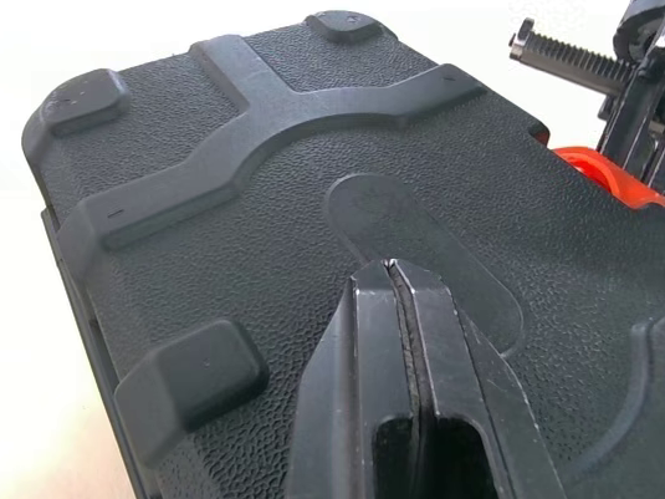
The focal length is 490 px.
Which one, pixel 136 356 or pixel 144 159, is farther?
pixel 144 159

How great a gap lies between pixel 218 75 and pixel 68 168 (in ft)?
0.194

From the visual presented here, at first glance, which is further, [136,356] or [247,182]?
[247,182]

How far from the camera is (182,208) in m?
0.133

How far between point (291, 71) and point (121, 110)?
0.059 metres

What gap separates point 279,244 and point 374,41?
104mm

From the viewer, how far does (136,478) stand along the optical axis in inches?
4.06

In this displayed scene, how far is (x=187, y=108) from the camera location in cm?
16.2

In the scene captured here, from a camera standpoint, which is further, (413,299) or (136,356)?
(136,356)

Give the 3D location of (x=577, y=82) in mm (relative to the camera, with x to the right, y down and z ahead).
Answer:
(93, -64, 182)

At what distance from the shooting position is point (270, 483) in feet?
0.296

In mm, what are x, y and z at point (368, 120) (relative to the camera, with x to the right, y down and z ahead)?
(12, -42, 157)

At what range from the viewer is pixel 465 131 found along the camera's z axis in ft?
0.501

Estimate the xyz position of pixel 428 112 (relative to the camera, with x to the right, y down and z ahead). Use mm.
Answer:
(31, -45, 159)

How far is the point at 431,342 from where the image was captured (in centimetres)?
6.7

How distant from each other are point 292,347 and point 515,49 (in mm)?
151

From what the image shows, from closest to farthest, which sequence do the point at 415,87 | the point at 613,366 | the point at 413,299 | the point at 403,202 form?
the point at 413,299
the point at 613,366
the point at 403,202
the point at 415,87

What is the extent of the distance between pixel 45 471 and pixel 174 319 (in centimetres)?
6.8

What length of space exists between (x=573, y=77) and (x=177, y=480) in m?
0.185

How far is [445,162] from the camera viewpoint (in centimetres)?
14.3

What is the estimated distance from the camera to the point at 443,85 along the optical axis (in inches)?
6.62

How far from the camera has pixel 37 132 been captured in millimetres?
156

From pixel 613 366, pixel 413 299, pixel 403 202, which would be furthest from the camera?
pixel 403 202
